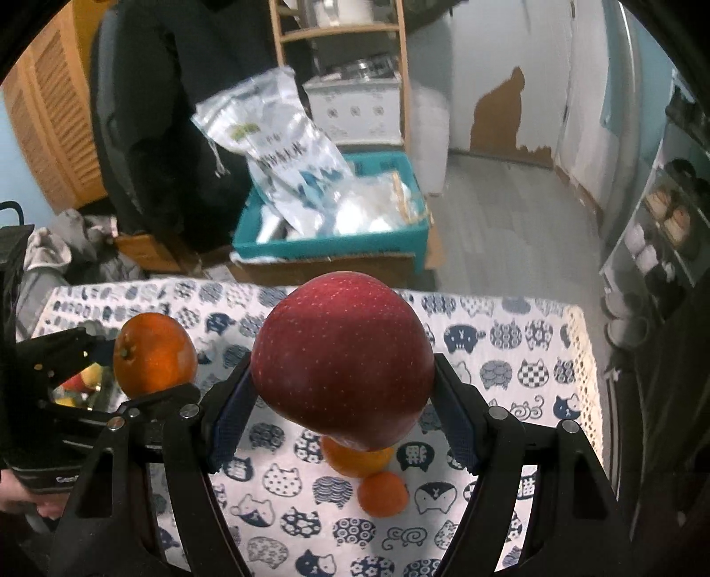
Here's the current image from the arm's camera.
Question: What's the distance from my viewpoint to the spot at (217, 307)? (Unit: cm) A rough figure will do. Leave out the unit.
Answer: 35

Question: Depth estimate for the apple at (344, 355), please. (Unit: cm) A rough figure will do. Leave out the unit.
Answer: 8

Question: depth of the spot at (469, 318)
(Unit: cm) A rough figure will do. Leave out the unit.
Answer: 29

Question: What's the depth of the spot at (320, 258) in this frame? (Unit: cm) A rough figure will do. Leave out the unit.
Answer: 48

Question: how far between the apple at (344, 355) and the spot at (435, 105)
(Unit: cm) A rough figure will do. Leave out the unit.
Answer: 100

